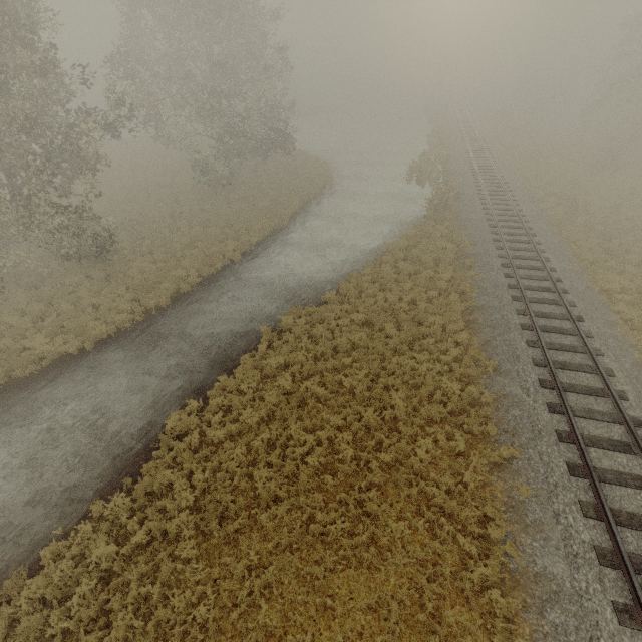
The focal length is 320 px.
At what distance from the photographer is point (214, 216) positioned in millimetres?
24547

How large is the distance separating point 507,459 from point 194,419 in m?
9.70

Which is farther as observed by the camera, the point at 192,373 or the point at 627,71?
the point at 627,71

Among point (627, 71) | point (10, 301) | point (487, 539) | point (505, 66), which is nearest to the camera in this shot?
point (487, 539)

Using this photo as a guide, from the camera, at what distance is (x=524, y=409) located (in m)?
10.3

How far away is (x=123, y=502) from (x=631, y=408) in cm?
1551

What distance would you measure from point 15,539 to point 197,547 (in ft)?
16.7

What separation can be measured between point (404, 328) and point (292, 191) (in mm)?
19751

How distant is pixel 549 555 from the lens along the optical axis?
24.2 ft

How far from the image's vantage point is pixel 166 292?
16.7m

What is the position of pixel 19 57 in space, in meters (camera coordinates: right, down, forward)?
(-11.95, -10.44, 12.73)

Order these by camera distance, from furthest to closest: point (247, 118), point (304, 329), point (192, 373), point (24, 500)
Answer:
point (247, 118) > point (304, 329) > point (192, 373) > point (24, 500)

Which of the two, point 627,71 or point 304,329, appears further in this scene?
point 627,71

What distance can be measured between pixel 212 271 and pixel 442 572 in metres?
17.0

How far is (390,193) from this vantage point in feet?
93.0

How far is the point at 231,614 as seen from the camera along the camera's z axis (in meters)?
7.12

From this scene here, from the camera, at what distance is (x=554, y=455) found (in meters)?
8.97

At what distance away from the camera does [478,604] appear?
7062 millimetres

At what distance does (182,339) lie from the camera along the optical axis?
47.8 ft

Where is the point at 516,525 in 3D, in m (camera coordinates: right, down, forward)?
(4.81, 5.04, 7.92)

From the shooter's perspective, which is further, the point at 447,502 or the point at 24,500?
the point at 24,500

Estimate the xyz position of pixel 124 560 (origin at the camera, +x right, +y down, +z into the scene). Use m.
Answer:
(-4.96, 6.06, 8.12)

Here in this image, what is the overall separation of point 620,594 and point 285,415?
880 centimetres
